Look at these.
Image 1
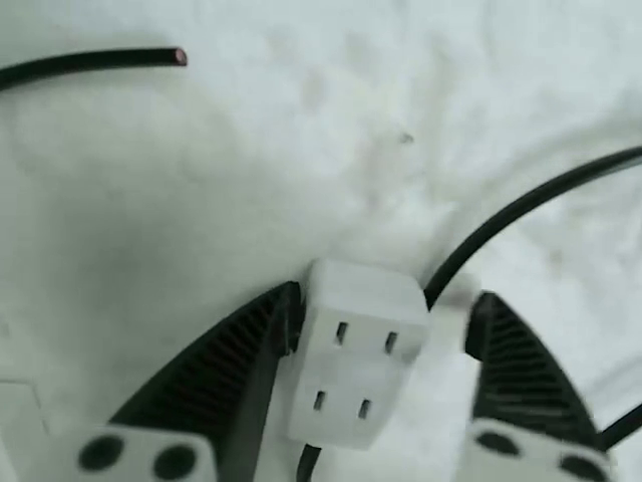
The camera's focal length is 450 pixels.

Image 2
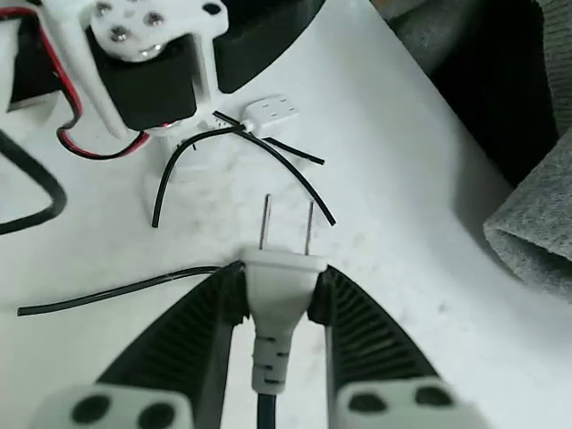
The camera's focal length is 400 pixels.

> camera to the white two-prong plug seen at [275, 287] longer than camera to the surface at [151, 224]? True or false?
False
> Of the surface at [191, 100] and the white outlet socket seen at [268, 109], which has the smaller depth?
The surface at [191, 100]
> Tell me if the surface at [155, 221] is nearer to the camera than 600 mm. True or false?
True
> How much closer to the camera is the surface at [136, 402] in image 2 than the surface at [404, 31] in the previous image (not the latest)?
33 mm
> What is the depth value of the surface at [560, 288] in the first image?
Around 136 mm
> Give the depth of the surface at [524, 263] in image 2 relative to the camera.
Around 362 mm
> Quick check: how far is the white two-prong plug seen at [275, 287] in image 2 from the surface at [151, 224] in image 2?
Around 187 mm
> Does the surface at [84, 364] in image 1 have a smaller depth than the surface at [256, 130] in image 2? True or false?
True
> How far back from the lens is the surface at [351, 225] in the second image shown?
Around 354 mm
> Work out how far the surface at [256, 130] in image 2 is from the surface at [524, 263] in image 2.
Around 266 mm
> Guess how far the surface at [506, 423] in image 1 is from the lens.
Around 82 mm
